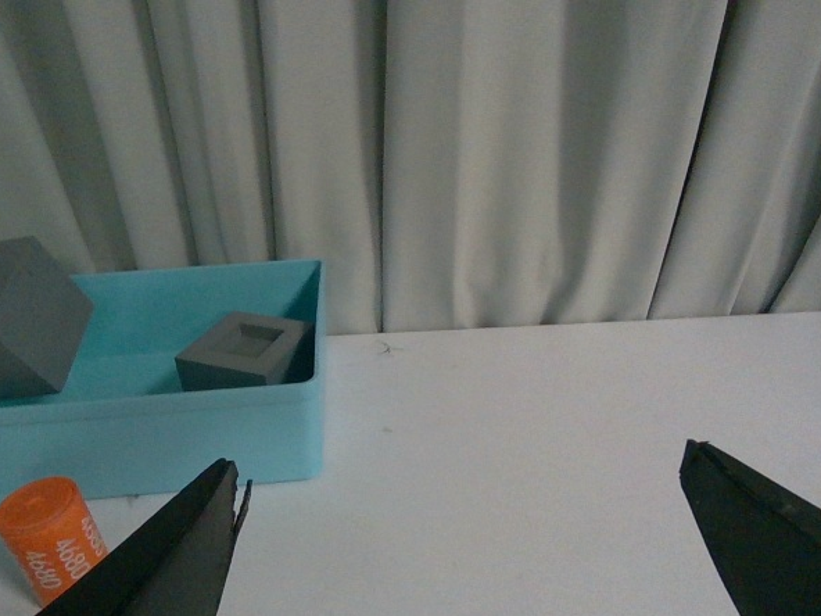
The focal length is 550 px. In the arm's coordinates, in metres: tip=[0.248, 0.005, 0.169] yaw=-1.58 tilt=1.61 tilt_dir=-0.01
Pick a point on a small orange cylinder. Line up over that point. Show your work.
Small orange cylinder: at (46, 523)
Going straight down, the gripper lands: below the picture
Error right in the picture ~ -0.218 m
Error up in the picture ~ 0.156 m
Picture right, in the arm's axes = (cos(yaw), sin(yaw)) = (cos(-1.58), sin(-1.58)) = (-0.009, -1.000)
Picture up, in the arm's axes = (-sin(yaw), cos(yaw)) = (1.000, -0.009)
Move = error right * picture right + error up * picture up = -0.218 * (-0.009, -1.000) + 0.156 * (1.000, -0.009) = (0.158, 0.217) m
Goal = tip + move = (0.248, 0.005) + (0.158, 0.217) = (0.406, 0.222) m
Length of the move = sqrt(0.158**2 + 0.217**2) = 0.268 m
Lined up to begin with (within 0.02 m)? 0.268 >= 0.02, so no
